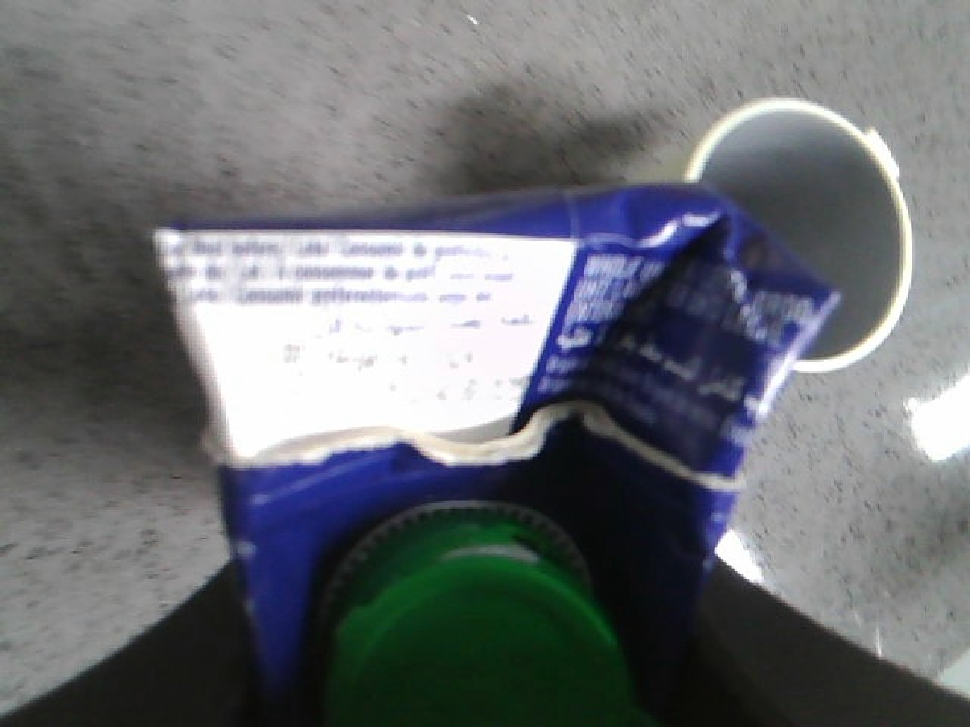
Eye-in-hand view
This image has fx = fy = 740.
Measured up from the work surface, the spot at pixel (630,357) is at 203 mm.
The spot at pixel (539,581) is 205 mm above the work surface.
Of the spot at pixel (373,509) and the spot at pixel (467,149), the spot at pixel (467,149) is lower.
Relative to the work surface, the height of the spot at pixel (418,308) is 210 mm.
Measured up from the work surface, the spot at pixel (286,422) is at 205 mm.
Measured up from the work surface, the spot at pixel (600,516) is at 195 mm.
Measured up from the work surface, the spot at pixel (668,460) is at 208 mm.
